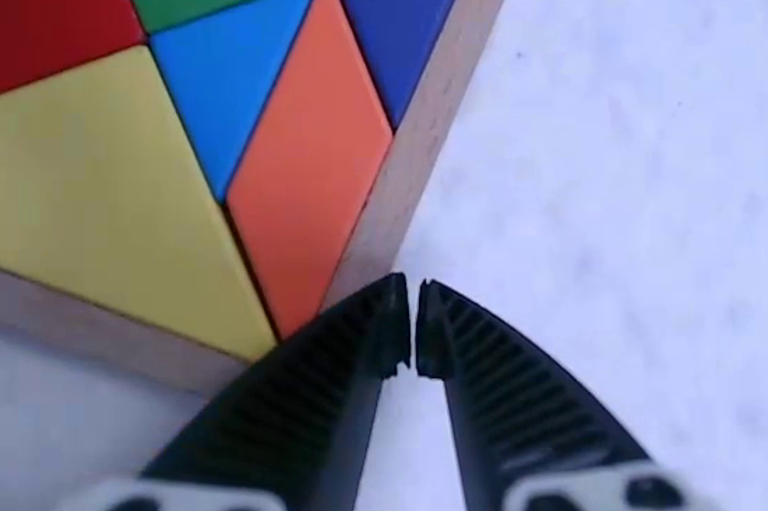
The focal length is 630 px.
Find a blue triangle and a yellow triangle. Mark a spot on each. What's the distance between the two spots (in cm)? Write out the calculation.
Blue triangle: pixel (221, 60), depth: about 12.2 cm
Yellow triangle: pixel (109, 218), depth: about 12.1 cm
Offset in the image plane: about 3.7 cm
Depth offset = 12.2 - 12.1 = 0.1 cm
Total distance = sqrt(offset in the image plane^2 + depth offset^2) = sqrt(3.7^2 + 0.1^2) = 3.7 cm
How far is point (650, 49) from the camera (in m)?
0.137
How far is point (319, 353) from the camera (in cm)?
10.7
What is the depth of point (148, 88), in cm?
12.2
